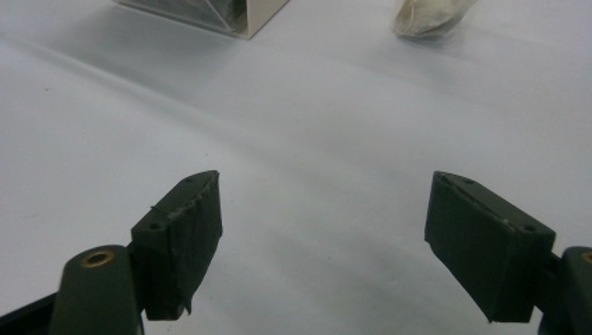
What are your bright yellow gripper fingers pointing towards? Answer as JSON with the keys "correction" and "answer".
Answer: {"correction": "The gripper fingers are dark, nearly black, not bright yellow.", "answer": "They point towards the white surface."}
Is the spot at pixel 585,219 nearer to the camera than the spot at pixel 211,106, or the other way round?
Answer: The spot at pixel 585,219.
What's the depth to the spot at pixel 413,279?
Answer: 0.120 meters.
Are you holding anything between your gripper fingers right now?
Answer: No, the space between your two gripper fingers is empty.
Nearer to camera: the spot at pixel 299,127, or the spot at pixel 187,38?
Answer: The spot at pixel 299,127.
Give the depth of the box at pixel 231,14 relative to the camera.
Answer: 0.197 meters.
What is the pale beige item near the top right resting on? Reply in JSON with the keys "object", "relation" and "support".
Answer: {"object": "pale beige item", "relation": "on", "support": "white surface"}
